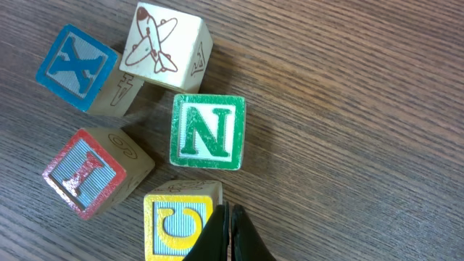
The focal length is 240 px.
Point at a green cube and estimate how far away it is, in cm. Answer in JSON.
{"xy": [208, 115], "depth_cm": 9.5}
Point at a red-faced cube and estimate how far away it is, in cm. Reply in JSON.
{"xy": [100, 166], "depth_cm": 10.0}
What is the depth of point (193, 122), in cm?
9.6
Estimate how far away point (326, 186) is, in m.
0.12
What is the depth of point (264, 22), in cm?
12.4
